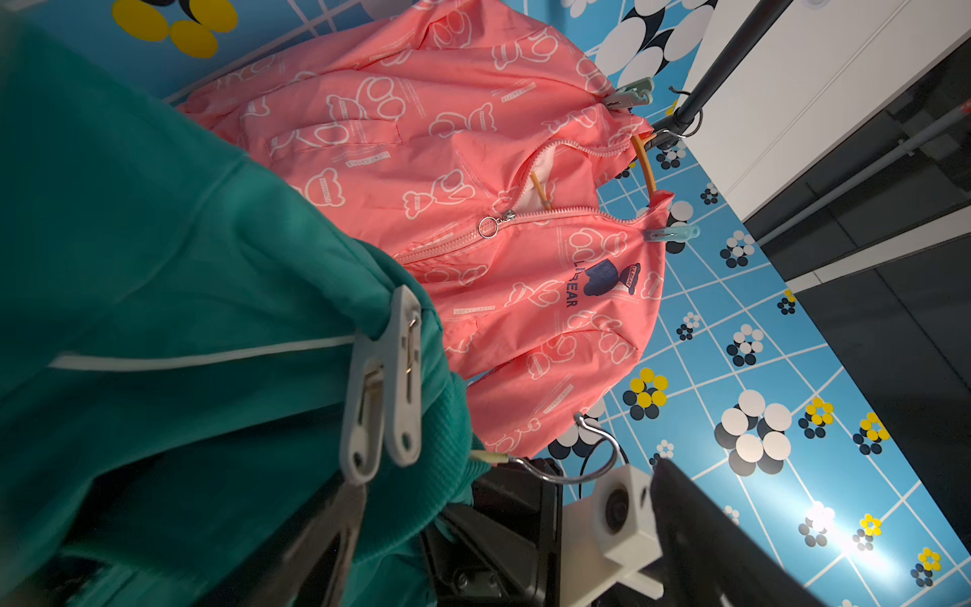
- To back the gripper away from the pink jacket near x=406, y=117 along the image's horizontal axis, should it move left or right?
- Right.
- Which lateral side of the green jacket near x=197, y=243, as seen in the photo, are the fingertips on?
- Right.
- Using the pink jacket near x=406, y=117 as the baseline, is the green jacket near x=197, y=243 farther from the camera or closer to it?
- Closer.
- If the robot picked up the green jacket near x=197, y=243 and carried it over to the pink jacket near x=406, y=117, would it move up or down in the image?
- Up.
